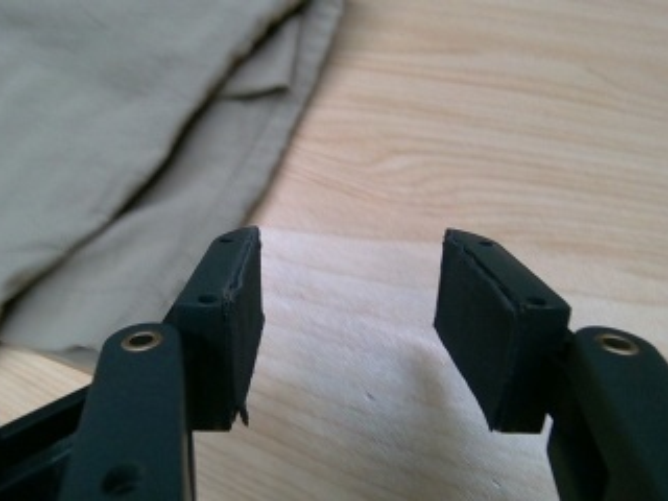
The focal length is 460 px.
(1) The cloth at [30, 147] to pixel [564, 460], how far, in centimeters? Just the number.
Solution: 17.3
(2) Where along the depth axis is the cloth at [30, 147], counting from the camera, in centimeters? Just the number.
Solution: 14.9
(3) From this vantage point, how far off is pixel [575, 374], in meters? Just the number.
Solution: 0.067
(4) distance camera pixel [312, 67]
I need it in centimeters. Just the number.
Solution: 18.0
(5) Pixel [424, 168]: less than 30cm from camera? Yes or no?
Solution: yes
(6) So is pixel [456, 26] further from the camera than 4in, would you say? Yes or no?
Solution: yes
